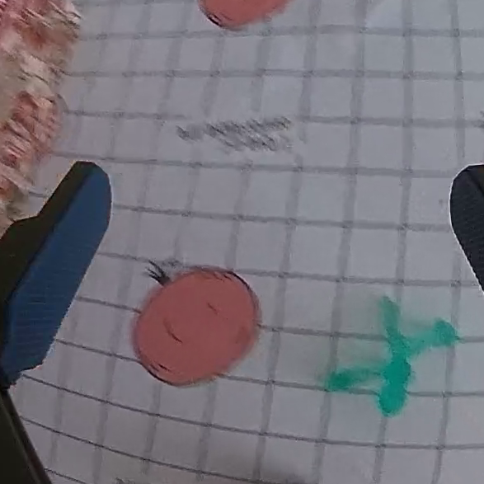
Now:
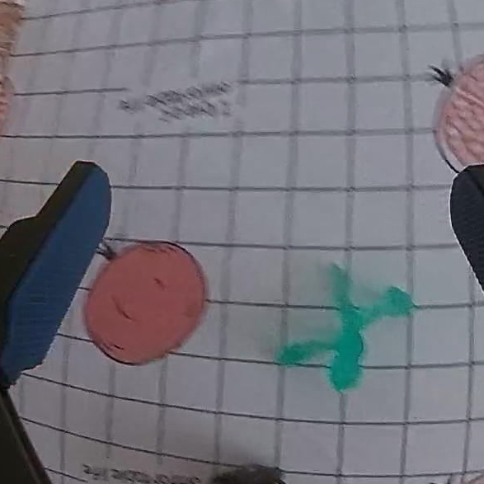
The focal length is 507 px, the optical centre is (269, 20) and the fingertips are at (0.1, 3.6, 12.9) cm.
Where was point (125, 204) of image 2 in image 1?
[180, 229]
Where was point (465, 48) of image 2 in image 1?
out of view
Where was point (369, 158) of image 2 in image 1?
[423, 198]
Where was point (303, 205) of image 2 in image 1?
[358, 239]
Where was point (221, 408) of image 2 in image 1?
[265, 429]
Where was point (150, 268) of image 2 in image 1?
[203, 293]
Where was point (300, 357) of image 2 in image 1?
[348, 383]
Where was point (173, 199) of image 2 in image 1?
[230, 228]
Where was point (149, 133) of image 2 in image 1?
[207, 163]
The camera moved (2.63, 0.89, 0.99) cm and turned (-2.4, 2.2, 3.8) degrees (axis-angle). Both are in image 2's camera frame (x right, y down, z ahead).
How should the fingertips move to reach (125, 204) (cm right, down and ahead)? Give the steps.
In image 1: (180, 229)
Lens distortion: too large to triangulate
Depth: about 25.6 cm
Right of the camera: about -7.9 cm
Down from the camera: about 10.0 cm
Offset = (right, down, depth) - fingertips = (-7.9, 10.0, 25.6) - (0.1, 3.6, 12.9) = (-8.0, 6.4, 12.7) cm
Between the fingers? no
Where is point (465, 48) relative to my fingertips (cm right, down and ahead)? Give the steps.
In image 1: out of view, so can't triangulate
Depth: about 25.4 cm
Right of the camera: about 10.4 cm
Down from the camera: about 1.5 cm
Offset = (right, down, depth) - fingertips = (10.4, 1.5, 25.4) - (0.1, 3.6, 12.9) = (10.3, -2.1, 12.5) cm
Between the fingers? no
